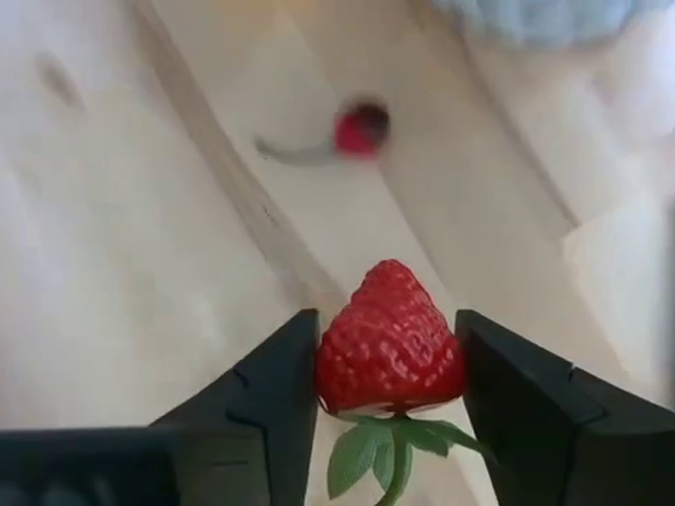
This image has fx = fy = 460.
Prompt: please estimate depth for the small cherry seen at 360,130
(Unit: millimetres) Reply in plain English.
Response: I'd estimate 166 mm.

Prompt: The point at 40,373 — depth (millimetres)? Reply in plain English.
Response: I'd estimate 183 mm.

Prompt: Compute the norm of the vector from the small cherry seen at 360,130 to the point at 296,453. (Unit: millimetres) Reply in plain English.
Response: Close to 120 mm.

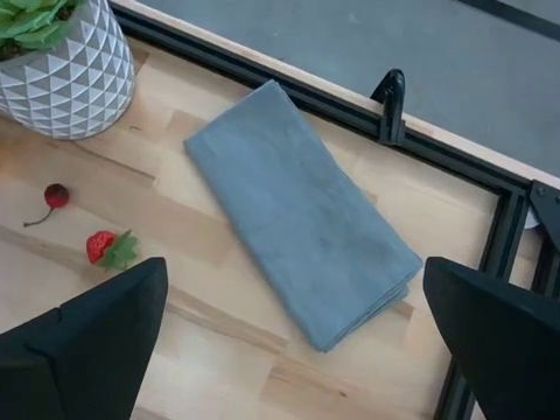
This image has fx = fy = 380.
Prompt: please estimate depth for the folded grey cloth seen at 299,229
(Unit: millimetres) Reply in plain English.
Response: I'd estimate 364 mm.

Prompt: The point at 303,163 — depth (millimetres)? Reply in plain English.
Response: I'd estimate 375 mm.

Prompt: Compute the norm of the vector from the folded grey cloth seen at 299,229 to the point at 314,230. (Unit: millimetres) Reply in plain English.
Response: Close to 15 mm.

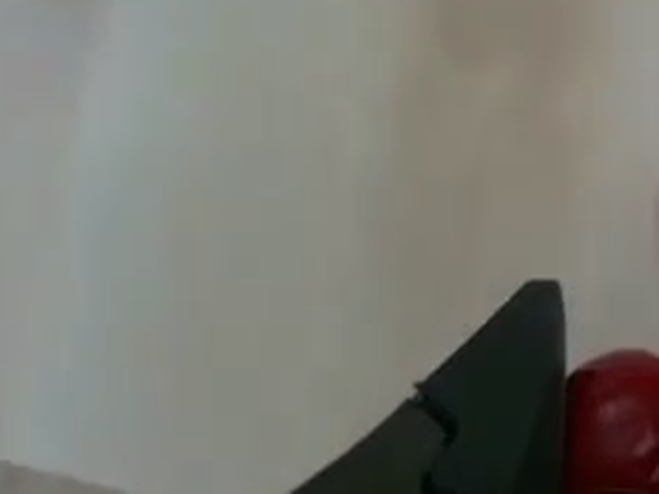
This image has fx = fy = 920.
Prompt: please estimate depth for the small red cherry seen at 634,461
(Unit: millimetres) Reply in plain English.
Response: I'd estimate 85 mm.

Prompt: The point at 29,404 — depth (millimetres)? Reply in plain English.
Response: I'd estimate 168 mm.

Prompt: Compute the norm of the vector from the small red cherry seen at 634,461 to the point at 29,404. (Unit: millimetres) Reply in plain English.
Response: Close to 113 mm.

